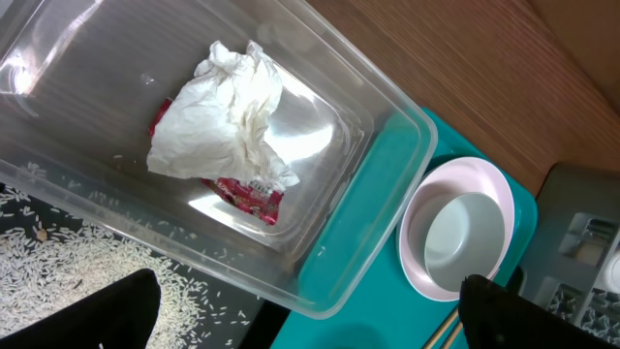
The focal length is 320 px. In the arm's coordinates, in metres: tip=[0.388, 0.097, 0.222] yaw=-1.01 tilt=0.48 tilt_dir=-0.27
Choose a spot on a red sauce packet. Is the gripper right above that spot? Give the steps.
Red sauce packet: pixel (253, 198)
Where the gripper would land: (231, 185)
Gap right in the image ≈ 0.019 m
Gap up in the image ≈ -0.013 m
Image right, in the arm's axes = (cos(yaw), sin(yaw)) = (cos(-1.01), sin(-1.01)) = (0.532, -0.847)
Image up, in the arm's axes = (-sin(yaw), cos(yaw)) = (0.847, 0.532)
Move = gap right * image right + gap up * image up = 0.019 * (0.532, -0.847) + (-0.013) * (0.847, 0.532) = (-0.001, -0.023) m
Target = tip + move = (0.388, 0.097) + (-0.001, -0.023) = (0.387, 0.074) m
Length of the move = sqrt((-0.001)^2 + (-0.023)^2) = 0.023 m
Lined up (within 0.02 m)? 0.023 >= 0.02, so no
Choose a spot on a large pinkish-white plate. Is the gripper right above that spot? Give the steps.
Large pinkish-white plate: pixel (468, 174)
Where the gripper would land: (231, 185)
Gap right in the image ≈ 0.296 m
Gap up in the image ≈ -0.006 m (measured in the arm's xy plane; from this camera angle, the point appears above the landing spot)
Image right, in the arm's axes = (cos(yaw), sin(yaw)) = (cos(-1.01), sin(-1.01)) = (0.532, -0.847)
Image up, in the arm's axes = (-sin(yaw), cos(yaw)) = (0.847, 0.532)
Move = gap right * image right + gap up * image up = 0.296 * (0.532, -0.847) + (-0.006) * (0.847, 0.532) = (0.152, -0.254) m
Target = tip + move = (0.388, 0.097) + (0.152, -0.254) = (0.540, -0.157) m
Length of the move = sqrt(0.152^2 + (-0.254)^2) = 0.296 m
Lined up (within 0.02 m)? 0.296 >= 0.02, so no
